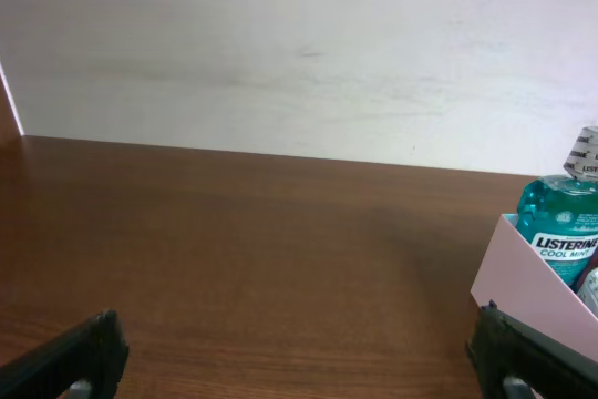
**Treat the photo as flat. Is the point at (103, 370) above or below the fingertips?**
The point at (103, 370) appears below the fingertips in the photo.

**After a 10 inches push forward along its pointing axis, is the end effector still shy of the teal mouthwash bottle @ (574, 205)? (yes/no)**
No

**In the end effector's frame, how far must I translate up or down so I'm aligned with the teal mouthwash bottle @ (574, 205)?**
Shift 1.9 inches down.

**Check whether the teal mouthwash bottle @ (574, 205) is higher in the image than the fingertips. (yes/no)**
Yes.

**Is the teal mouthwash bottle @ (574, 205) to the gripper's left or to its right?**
Should be right.

